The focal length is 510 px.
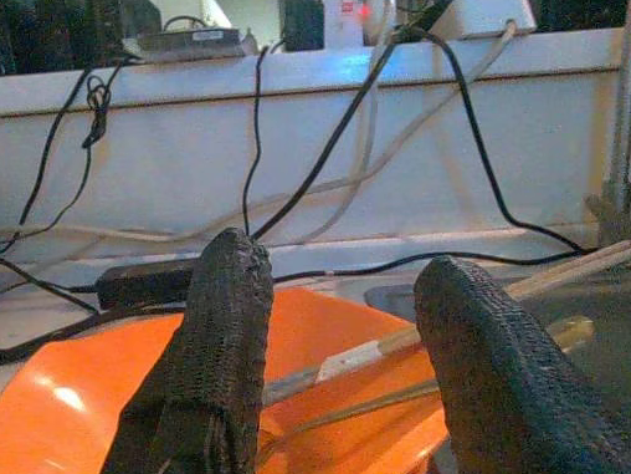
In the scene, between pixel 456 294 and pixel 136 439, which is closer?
pixel 136 439

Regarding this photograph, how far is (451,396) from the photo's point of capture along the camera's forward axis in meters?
0.084

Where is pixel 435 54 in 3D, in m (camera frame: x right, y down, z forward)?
(0.116, -0.176, 0.492)

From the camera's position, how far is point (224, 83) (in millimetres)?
502

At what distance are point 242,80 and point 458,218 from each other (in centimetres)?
26.9

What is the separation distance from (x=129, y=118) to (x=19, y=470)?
42.1cm

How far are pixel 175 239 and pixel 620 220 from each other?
0.436 metres

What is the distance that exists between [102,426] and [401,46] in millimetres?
424

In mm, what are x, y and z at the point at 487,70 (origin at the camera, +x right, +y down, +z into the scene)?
(169, -163, 501)

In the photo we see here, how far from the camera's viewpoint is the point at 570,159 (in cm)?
53.2

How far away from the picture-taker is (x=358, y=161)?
1.700 feet

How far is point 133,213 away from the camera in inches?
21.23

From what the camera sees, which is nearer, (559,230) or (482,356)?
(482,356)

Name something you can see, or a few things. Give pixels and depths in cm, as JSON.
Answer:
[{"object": "metal utensil", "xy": [378, 403], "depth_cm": 20.9}]

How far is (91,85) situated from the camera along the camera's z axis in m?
0.495

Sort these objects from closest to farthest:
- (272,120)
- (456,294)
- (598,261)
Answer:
1. (456,294)
2. (598,261)
3. (272,120)

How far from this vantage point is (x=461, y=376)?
79 millimetres

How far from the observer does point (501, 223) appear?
547 mm
